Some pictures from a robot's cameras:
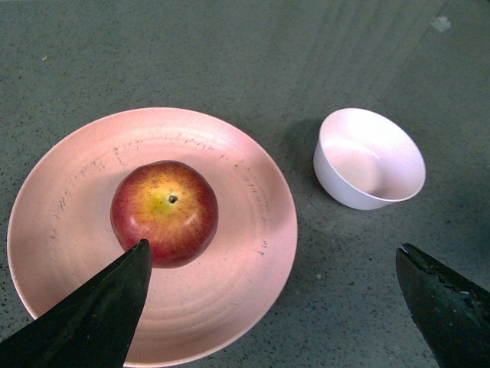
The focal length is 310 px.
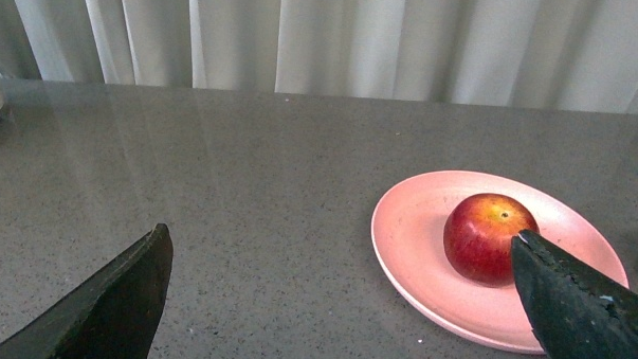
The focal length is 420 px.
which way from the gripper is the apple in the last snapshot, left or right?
right

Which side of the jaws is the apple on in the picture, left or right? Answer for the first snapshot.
left

